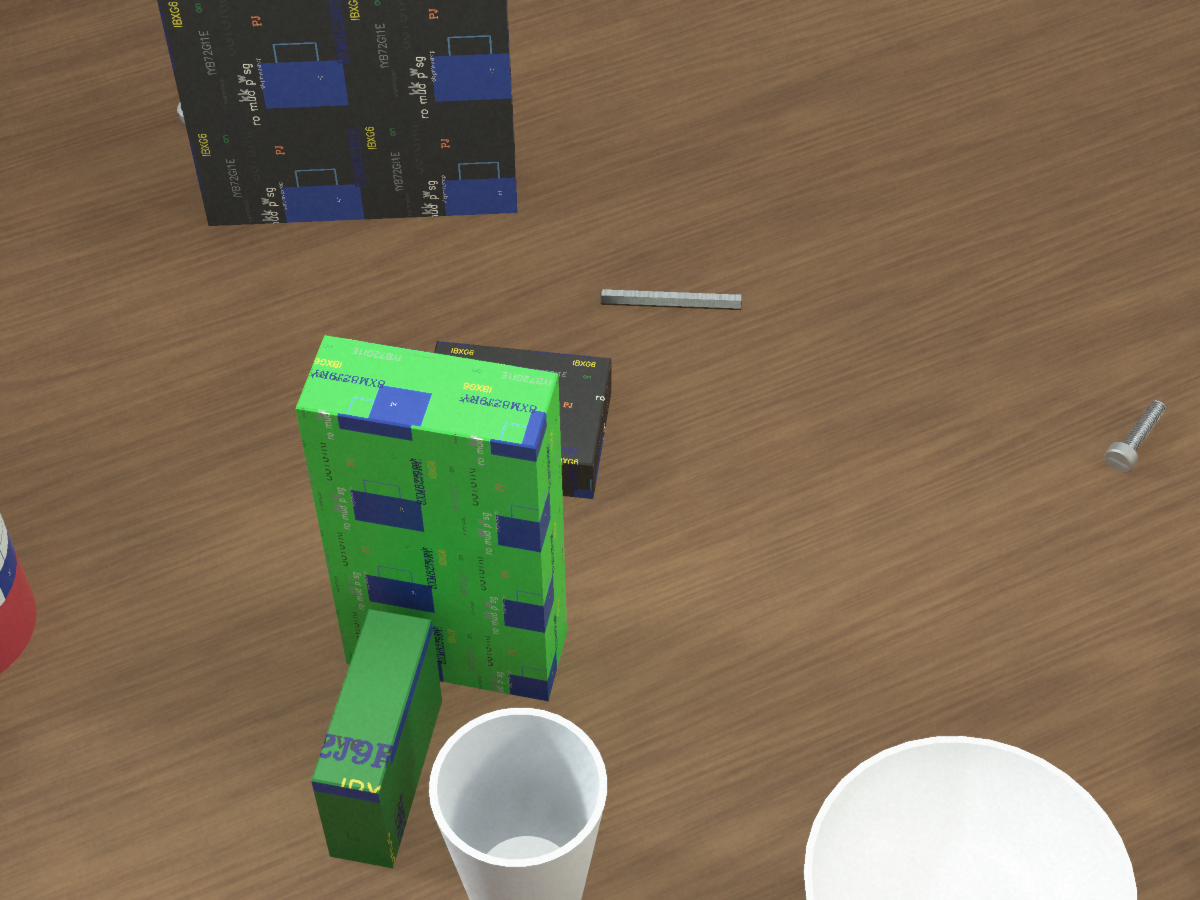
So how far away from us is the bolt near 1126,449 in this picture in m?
0.977 m
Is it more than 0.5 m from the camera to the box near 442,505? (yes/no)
yes
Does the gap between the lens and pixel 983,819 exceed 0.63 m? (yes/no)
yes
